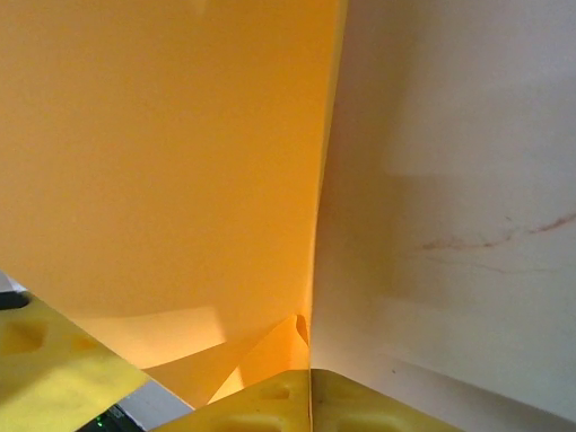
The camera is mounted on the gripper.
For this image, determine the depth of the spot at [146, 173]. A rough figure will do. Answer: 10cm
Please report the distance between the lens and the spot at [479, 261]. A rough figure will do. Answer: 7cm
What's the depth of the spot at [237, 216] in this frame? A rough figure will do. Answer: 10cm
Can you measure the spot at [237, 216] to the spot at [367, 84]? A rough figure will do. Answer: 4cm
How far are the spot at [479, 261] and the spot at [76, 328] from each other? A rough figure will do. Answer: 10cm
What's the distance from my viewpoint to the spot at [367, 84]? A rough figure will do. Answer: 8cm
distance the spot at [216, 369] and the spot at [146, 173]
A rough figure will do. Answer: 6cm
